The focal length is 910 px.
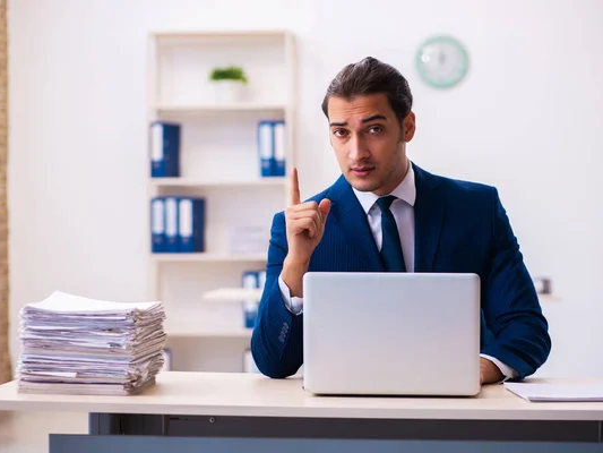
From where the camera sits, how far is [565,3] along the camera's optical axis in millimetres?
5263

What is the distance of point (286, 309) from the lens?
2.04 m

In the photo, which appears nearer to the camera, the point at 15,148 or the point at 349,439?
the point at 349,439

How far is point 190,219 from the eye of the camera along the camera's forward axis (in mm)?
5201

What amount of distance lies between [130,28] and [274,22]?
870 millimetres

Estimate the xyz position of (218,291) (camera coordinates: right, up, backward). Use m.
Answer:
(-0.46, -0.37, -5.11)

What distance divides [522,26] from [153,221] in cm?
242

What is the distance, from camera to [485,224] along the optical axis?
2.36 metres

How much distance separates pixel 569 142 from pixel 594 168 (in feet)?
0.69

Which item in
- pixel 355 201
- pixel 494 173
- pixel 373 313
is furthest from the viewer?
pixel 494 173

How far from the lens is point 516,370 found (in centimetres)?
205

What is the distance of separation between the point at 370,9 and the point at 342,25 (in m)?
0.19

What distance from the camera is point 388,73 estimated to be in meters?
2.30

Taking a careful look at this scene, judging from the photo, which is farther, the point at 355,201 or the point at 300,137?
the point at 300,137

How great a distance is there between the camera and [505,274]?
2.32 meters

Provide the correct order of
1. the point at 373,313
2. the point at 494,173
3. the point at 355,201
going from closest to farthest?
the point at 373,313
the point at 355,201
the point at 494,173

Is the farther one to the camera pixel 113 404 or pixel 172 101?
pixel 172 101

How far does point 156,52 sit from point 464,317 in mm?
4065

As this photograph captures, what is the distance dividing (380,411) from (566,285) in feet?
12.8

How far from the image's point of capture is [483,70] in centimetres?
531

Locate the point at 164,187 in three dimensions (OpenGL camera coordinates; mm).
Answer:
(-816, 233, -5414)

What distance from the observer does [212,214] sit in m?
5.45

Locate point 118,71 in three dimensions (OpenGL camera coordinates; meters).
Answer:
(-1.10, 0.93, -5.48)
